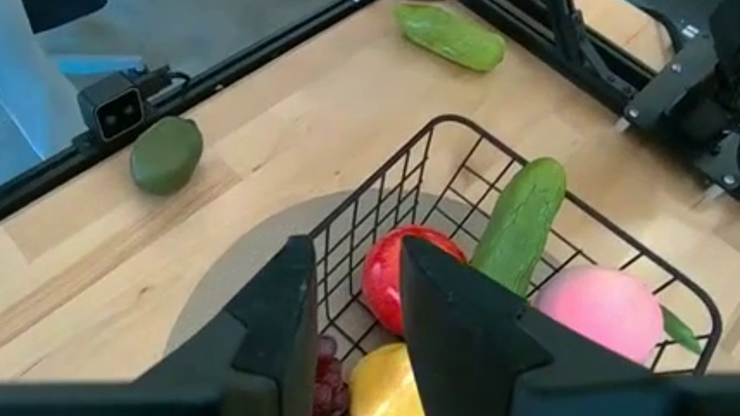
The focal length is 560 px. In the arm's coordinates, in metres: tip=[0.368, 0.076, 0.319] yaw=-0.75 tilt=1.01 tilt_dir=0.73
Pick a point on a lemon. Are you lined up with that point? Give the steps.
Lemon: pixel (385, 401)
Spot straight below the gripper: below the picture
Gap right in the picture ≈ 0.079 m
Gap up in the picture ≈ 0.045 m
Picture right, in the arm's axes = (cos(yaw), sin(yaw)) = (cos(-0.75), sin(-0.75)) = (0.732, -0.682)
Picture up, in the arm's axes = (-sin(yaw), cos(yaw)) = (0.682, 0.732)
Move = gap right × picture right + gap up × picture up = 0.079 × (0.732, -0.682) + 0.045 × (0.682, 0.732) = (0.089, -0.021) m
New position = tip + move = (0.368, 0.076) + (0.089, -0.021) = (0.457, 0.055) m
Length of the move = √(0.089² + (-0.021)²) = 0.091 m
Lined up (within 0.02 m)? 0.091 ≥ 0.02, so no
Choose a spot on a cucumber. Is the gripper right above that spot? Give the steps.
Cucumber: pixel (514, 218)
Spot straight below the gripper: below the picture
Gap right in the picture ≈ 0.157 m
Gap up in the picture ≈ 0.146 m
Picture right, in the arm's axes = (cos(yaw), sin(yaw)) = (cos(-0.75), sin(-0.75)) = (0.732, -0.682)
Picture up, in the arm's axes = (-sin(yaw), cos(yaw)) = (0.682, 0.732)
Move = gap right × picture right + gap up × picture up = 0.157 × (0.732, -0.682) + 0.146 × (0.682, 0.732) = (0.214, 0.000) m
New position = tip + move = (0.368, 0.076) + (0.214, 0.000) = (0.582, 0.076) m
Length of the move = √(0.214² + 0.000²) = 0.214 m
Lined up (within 0.02 m)? 0.214 ≥ 0.02, so no
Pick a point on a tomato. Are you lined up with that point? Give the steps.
Tomato: pixel (385, 275)
Spot straight below the gripper: below the picture
Gap right in the picture ≈ 0.085 m
Gap up in the picture ≈ 0.132 m
Picture right, in the arm's axes = (cos(yaw), sin(yaw)) = (cos(-0.75), sin(-0.75)) = (0.732, -0.682)
Picture up, in the arm's axes = (-sin(yaw), cos(yaw)) = (0.682, 0.732)
Move = gap right × picture right + gap up × picture up = 0.085 × (0.732, -0.682) + 0.132 × (0.682, 0.732) = (0.152, 0.039) m
New position = tip + move = (0.368, 0.076) + (0.152, 0.039) = (0.520, 0.115) m
Length of the move = √(0.152² + 0.039²) = 0.157 m
Lined up (within 0.02 m)? 0.157 ≥ 0.02, so no
